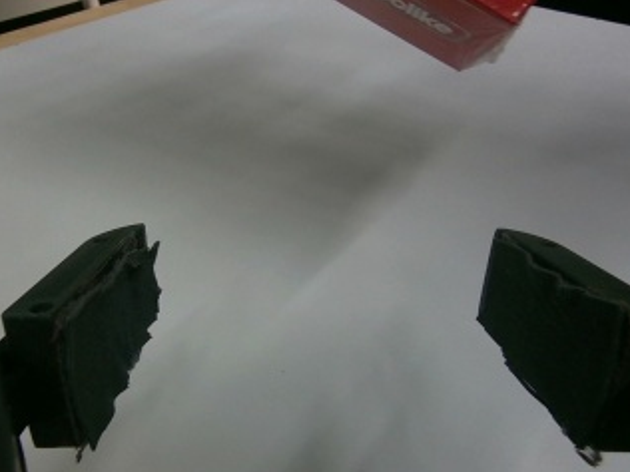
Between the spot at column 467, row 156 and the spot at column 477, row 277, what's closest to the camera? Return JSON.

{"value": "spot at column 477, row 277"}

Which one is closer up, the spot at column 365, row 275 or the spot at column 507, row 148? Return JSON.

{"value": "spot at column 365, row 275"}

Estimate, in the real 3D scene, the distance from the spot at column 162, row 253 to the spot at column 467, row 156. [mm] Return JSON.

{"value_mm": 190}

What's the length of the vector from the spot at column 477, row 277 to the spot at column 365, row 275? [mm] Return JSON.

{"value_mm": 51}

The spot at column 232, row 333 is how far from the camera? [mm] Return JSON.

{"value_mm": 176}

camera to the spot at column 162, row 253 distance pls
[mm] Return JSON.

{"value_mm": 205}

